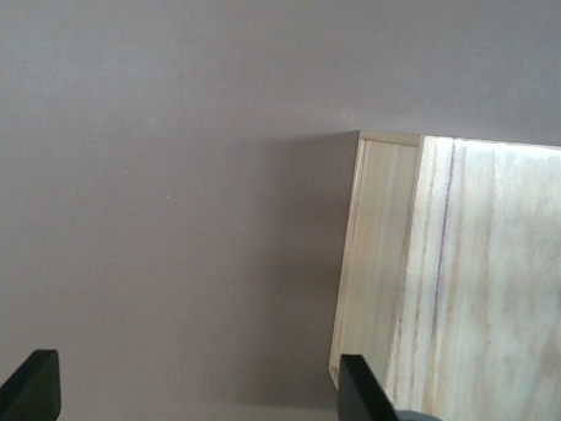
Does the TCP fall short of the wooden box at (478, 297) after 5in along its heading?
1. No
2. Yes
2
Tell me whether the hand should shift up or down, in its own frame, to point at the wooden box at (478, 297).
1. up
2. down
2
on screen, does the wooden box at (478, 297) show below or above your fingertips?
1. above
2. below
1
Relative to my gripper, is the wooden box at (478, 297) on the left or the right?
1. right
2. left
1
